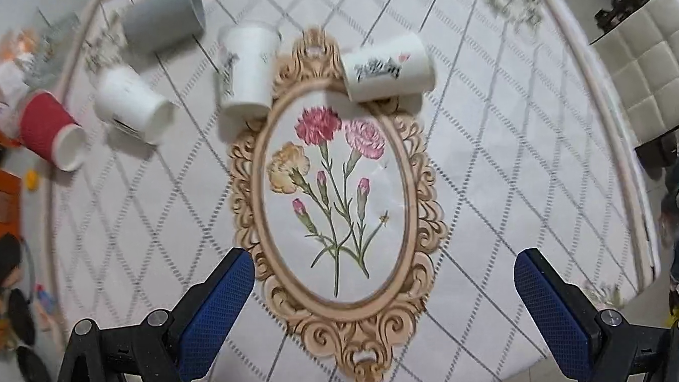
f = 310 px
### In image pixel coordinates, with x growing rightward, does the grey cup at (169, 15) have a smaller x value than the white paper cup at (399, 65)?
yes

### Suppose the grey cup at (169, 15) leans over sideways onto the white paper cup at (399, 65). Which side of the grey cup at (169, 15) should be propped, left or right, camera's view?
right

